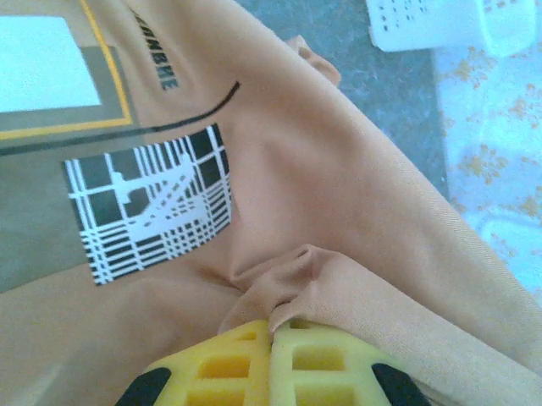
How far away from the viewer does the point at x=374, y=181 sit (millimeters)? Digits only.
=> 129
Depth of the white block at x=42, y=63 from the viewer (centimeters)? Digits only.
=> 13.3
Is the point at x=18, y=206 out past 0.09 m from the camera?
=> Yes
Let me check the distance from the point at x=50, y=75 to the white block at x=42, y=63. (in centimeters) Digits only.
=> 0.5
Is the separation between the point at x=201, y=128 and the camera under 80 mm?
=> No
